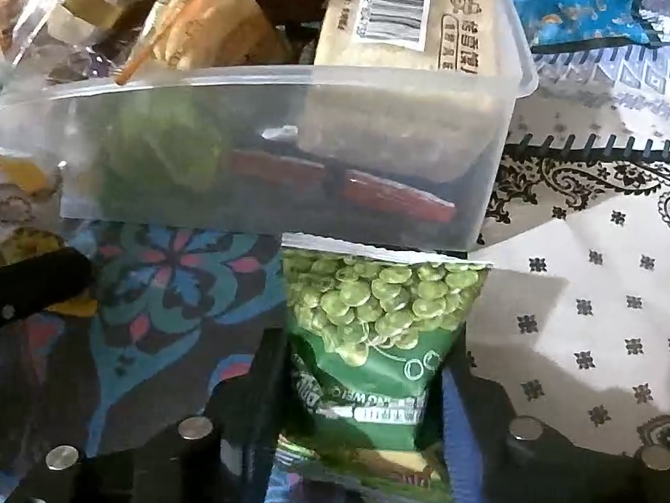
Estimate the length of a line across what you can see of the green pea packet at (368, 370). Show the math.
True span: about 4.9 cm
Edge pixels: (357, 448), (386, 250)
Span in the image = sqrt((386 - 357)^2 + (448 - 250)^2) = 200 px
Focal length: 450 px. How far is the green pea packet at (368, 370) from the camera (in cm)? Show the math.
Distance from the camera = focal length * true span / span in the image = 450 * 4.9 / 200 = 11.0 cm
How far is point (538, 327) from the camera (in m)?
0.13
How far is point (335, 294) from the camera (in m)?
0.11
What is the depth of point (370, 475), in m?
0.10
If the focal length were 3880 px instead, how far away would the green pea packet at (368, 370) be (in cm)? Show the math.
Distance from the camera = focal length * true span / span in the image = 3880 * 4.9 / 200 = 95.1 cm
